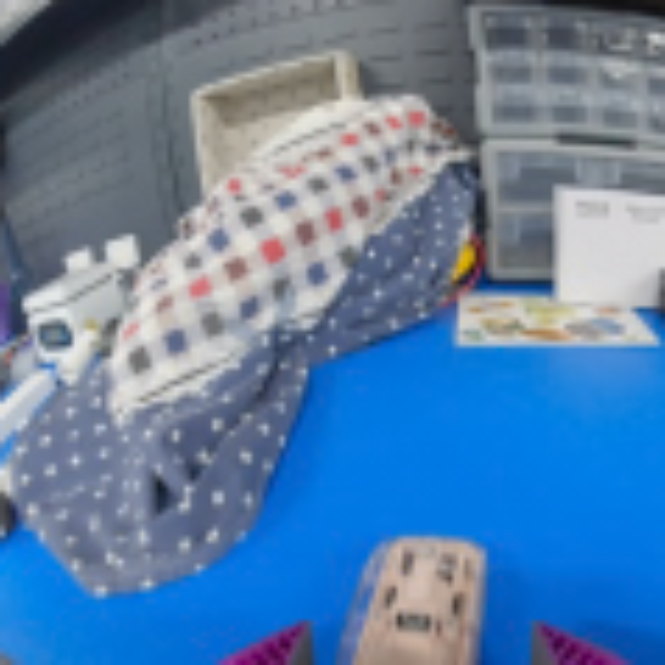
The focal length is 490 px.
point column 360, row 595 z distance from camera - 219 mm.
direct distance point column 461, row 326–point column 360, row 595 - 352 mm.
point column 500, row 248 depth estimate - 602 mm.
